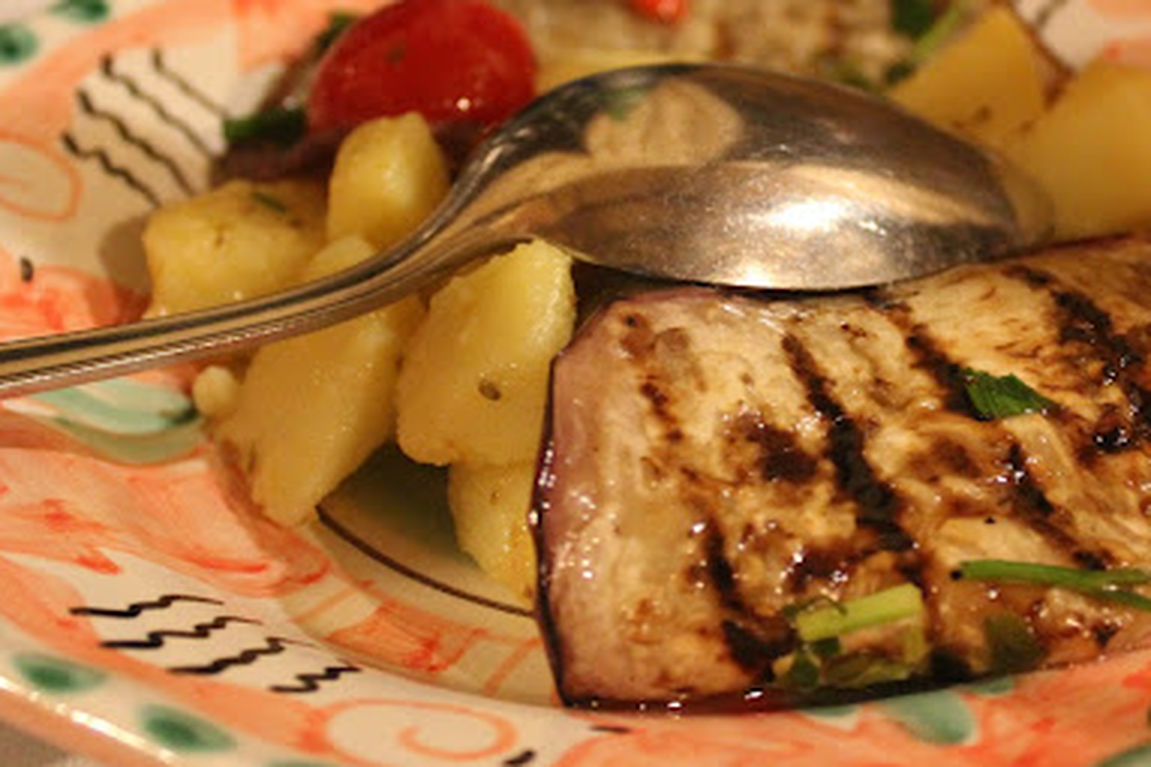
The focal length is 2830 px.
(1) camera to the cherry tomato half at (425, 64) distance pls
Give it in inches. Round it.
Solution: 15 inches, roughly.
